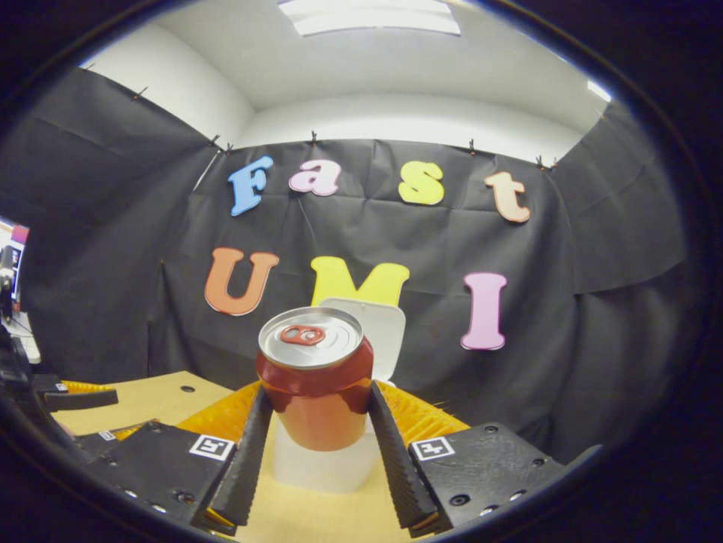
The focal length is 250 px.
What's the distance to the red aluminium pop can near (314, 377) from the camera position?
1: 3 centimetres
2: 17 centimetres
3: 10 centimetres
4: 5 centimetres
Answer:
3: 10 centimetres
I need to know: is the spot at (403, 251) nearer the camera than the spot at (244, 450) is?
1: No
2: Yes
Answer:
1: No
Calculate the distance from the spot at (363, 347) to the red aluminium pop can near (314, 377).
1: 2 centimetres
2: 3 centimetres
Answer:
2: 3 centimetres
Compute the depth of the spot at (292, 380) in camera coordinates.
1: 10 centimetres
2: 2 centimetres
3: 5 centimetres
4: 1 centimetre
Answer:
1: 10 centimetres
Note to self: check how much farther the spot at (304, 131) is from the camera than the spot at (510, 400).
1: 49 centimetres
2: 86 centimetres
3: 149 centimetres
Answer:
2: 86 centimetres
